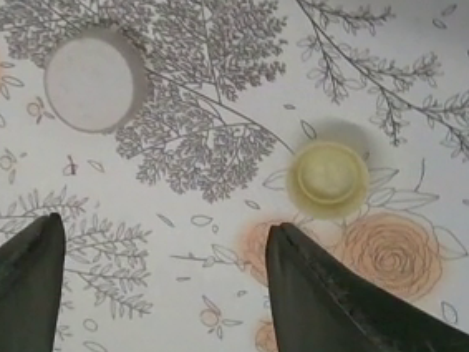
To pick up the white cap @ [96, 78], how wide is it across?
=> 4.0 centimeters
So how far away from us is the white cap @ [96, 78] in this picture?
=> 25.0 centimeters
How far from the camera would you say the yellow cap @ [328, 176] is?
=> 24.3 centimeters
